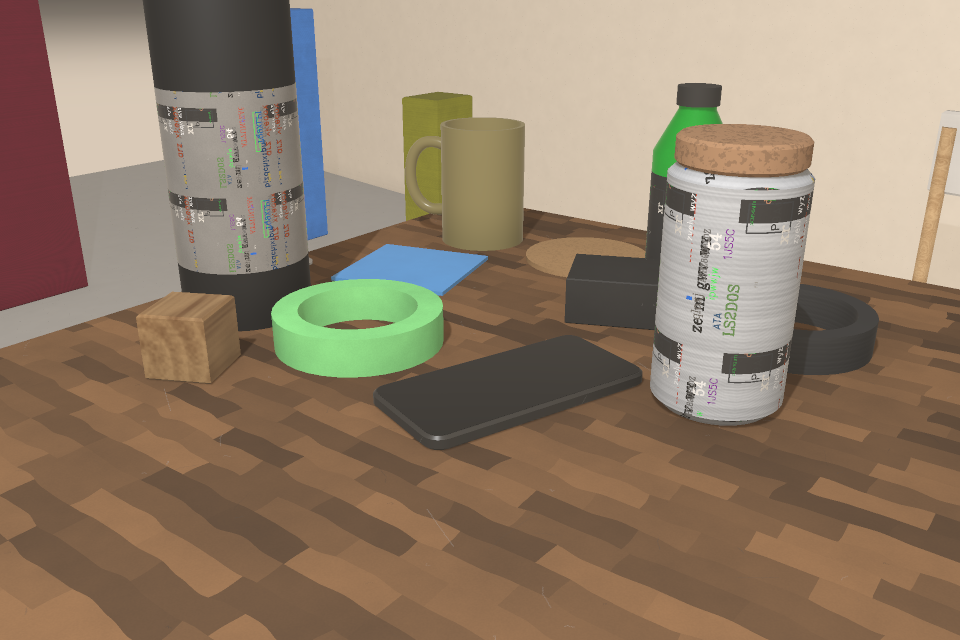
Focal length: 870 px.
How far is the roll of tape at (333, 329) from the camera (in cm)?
52.5
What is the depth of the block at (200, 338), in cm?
49.2
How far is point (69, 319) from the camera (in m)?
2.963
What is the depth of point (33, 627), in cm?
31.8
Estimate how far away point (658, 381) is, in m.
0.472
